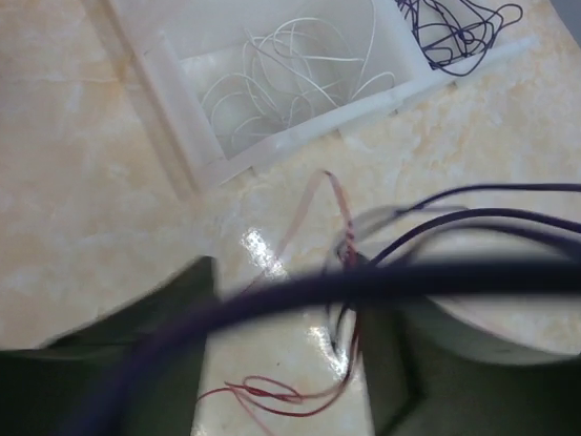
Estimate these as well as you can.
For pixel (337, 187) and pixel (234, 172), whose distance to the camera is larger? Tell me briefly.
The more distant is pixel (337, 187).
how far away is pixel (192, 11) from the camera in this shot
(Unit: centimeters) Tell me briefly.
About 26.9cm.
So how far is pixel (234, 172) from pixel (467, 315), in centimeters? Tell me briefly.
The distance is about 25.8cm.
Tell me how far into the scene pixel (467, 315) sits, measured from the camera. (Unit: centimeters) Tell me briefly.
It's roughly 38.3cm from the lens.
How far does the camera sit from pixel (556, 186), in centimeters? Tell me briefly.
46.5cm or so.
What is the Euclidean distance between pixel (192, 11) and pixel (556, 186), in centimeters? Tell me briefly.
Just about 42.6cm.
